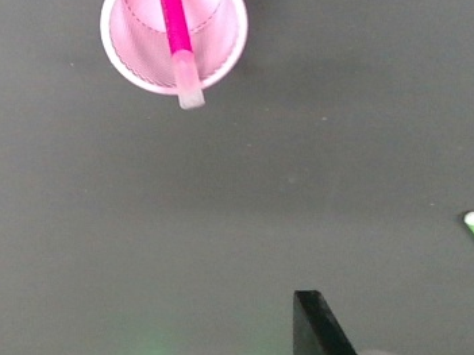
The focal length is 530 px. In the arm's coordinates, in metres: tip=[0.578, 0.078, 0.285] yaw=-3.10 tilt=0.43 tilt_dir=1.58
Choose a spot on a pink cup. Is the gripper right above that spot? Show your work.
Pink cup: at (137, 38)
Going straight down, the gripper lands at: (165, 24)
Error right in the image ≈ -0.020 m
Error up in the image ≈ 0.001 m
Image right, in the arm's axes = (cos(yaw), sin(yaw)) = (cos(-3.10), sin(-3.10)) = (-0.999, -0.042)
Image up, in the arm's axes = (-sin(yaw), cos(yaw)) = (0.042, -0.999)
Move = error right · image right + error up · image up = -0.020 · (-0.999, -0.042) + 0.001 · (0.042, -0.999) = (0.020, 0.000) m
New position = tip + move = (0.578, 0.078) + (0.020, 0.000) = (0.598, 0.078) m
Distance to move = √(0.020² + 0.000²) = 0.02000 m
Lined up (within 0.02 m)? 0.02000 ≥ 0.02, so no
